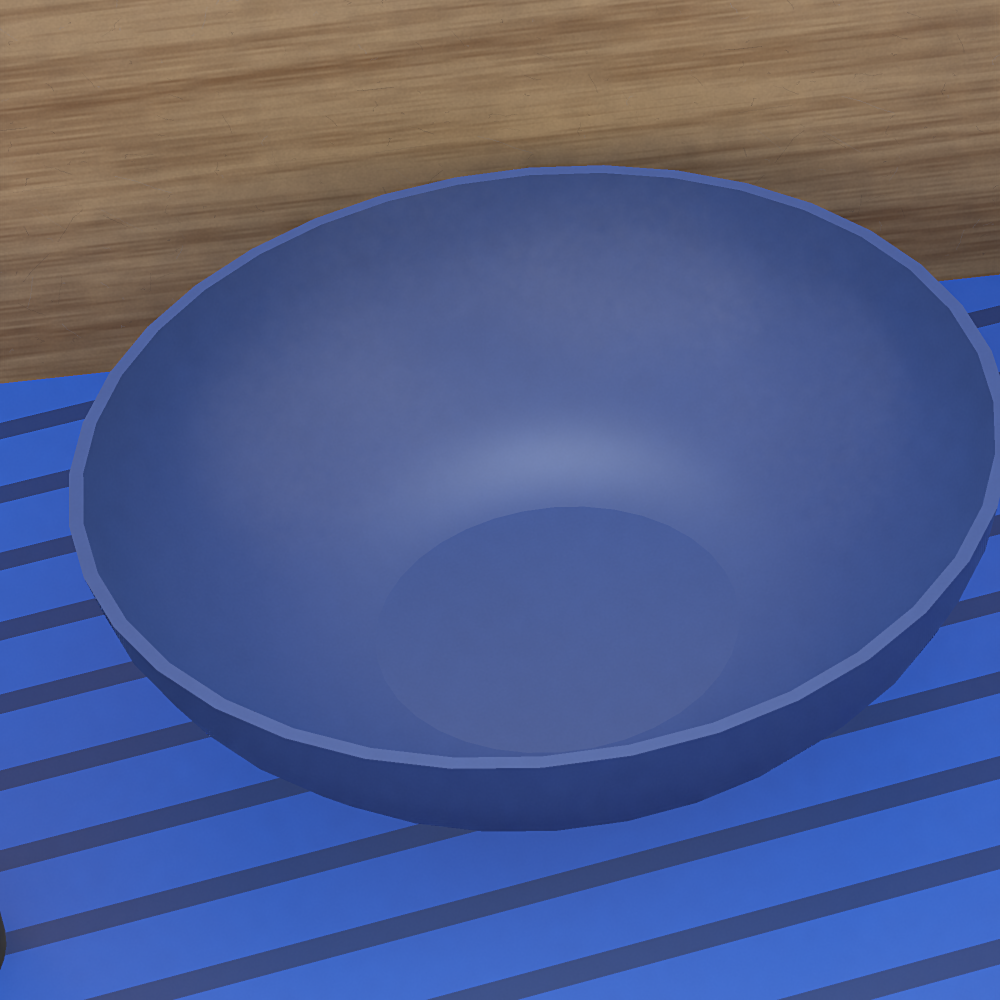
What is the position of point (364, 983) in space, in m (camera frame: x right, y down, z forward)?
(-0.027, 0.095, 0.713)

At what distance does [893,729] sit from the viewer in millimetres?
753

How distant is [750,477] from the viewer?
2.645 feet

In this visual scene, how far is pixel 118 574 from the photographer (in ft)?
2.47

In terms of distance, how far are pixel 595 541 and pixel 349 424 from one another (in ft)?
0.21

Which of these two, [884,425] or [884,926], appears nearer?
[884,926]

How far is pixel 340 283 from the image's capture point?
0.82m

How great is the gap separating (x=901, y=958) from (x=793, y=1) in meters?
0.23

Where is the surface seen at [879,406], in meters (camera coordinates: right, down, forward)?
(0.083, -0.020, 0.790)

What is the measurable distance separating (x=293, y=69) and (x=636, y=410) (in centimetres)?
11.0

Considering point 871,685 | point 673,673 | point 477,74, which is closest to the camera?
point 871,685

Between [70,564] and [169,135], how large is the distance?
10.1cm

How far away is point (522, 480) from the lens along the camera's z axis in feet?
2.69

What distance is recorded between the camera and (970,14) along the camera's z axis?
82.1cm

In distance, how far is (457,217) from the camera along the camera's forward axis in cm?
82.4

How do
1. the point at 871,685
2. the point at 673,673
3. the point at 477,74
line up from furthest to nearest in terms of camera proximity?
the point at 477,74 > the point at 673,673 > the point at 871,685

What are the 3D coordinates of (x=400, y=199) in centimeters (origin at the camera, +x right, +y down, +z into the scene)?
(-2.3, -6.8, 81.9)

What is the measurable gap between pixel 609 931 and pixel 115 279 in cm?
22.6

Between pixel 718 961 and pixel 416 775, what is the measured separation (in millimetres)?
75

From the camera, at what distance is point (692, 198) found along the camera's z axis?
815 millimetres

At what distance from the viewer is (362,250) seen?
0.82 m

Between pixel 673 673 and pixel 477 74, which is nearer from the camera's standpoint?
pixel 673 673
